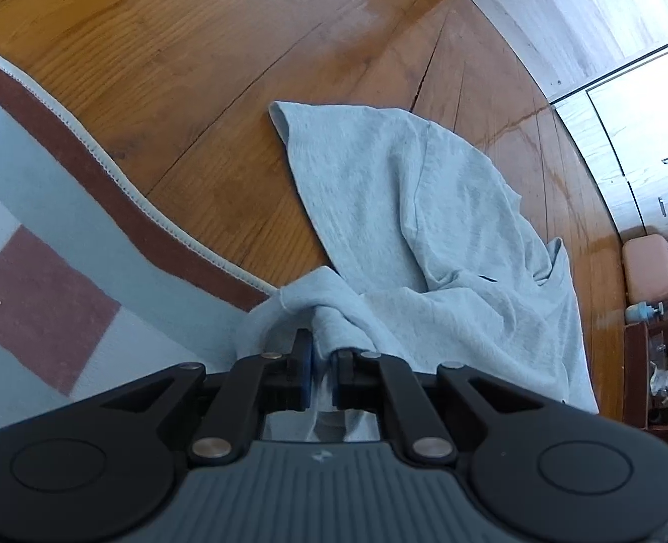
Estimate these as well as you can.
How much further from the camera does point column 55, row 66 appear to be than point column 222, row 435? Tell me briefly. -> Estimated 106 millimeters.
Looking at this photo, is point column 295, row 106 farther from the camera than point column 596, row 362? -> no
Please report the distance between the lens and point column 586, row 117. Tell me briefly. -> Around 997 millimeters.
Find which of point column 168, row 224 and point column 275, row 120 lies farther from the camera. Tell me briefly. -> That would be point column 275, row 120.
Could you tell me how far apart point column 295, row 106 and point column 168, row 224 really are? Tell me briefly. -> My estimate is 149 millimeters.
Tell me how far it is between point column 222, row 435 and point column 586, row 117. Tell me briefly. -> Best guess: 1409 millimeters.
